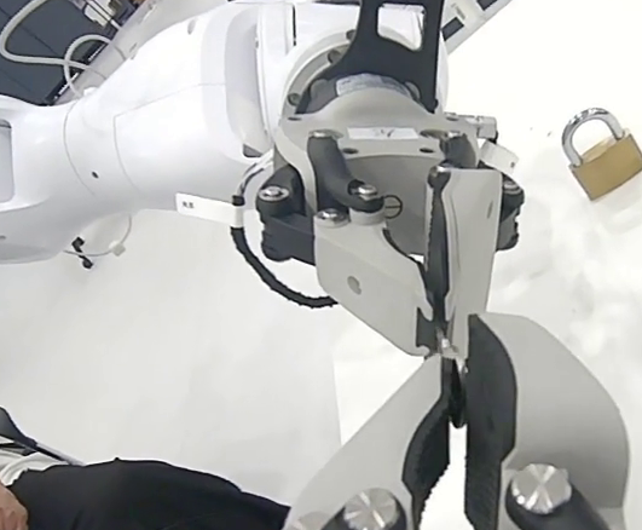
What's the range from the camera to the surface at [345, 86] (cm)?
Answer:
24.7 centimeters
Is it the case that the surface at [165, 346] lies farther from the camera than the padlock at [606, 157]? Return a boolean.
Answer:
true
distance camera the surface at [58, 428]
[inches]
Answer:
112.9 inches
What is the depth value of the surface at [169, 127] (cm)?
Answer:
37.5 centimeters
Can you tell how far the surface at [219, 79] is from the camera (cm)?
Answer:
35.7 centimeters
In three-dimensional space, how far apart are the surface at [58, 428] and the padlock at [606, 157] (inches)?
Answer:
117.7 inches
